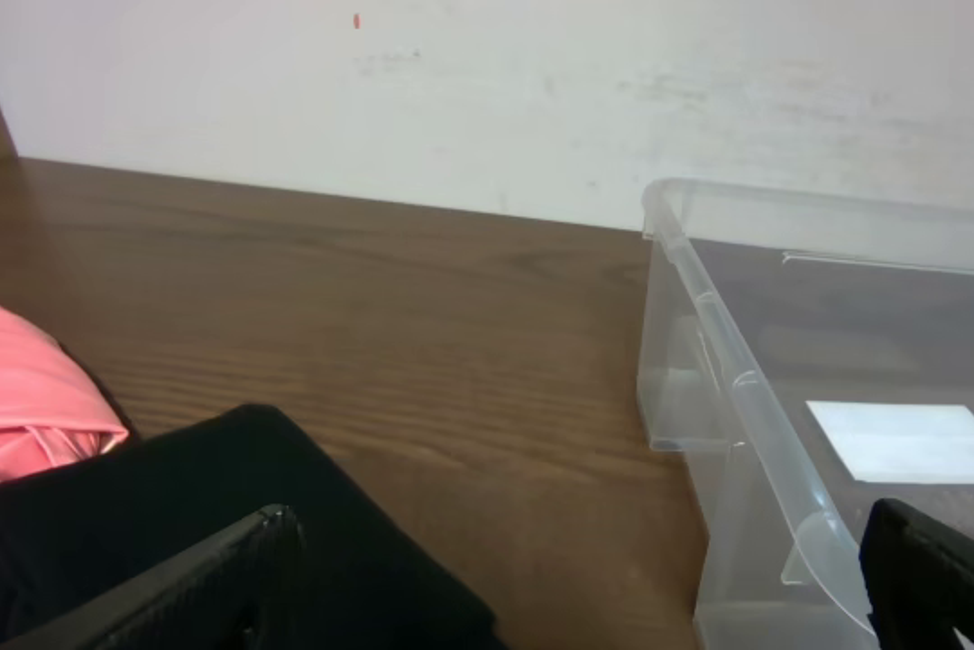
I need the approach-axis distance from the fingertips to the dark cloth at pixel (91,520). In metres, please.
0.085 metres
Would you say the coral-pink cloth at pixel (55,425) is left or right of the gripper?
Left
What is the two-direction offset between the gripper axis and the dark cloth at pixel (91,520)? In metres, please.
0.172 metres to the left; 0.082 metres down
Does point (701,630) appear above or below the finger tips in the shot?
Below
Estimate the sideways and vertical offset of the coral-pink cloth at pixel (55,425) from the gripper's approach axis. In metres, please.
0.237 metres to the left; 0.086 metres down
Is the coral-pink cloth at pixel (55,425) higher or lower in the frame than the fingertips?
Higher
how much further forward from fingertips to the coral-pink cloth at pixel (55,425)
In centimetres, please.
14.8 centimetres
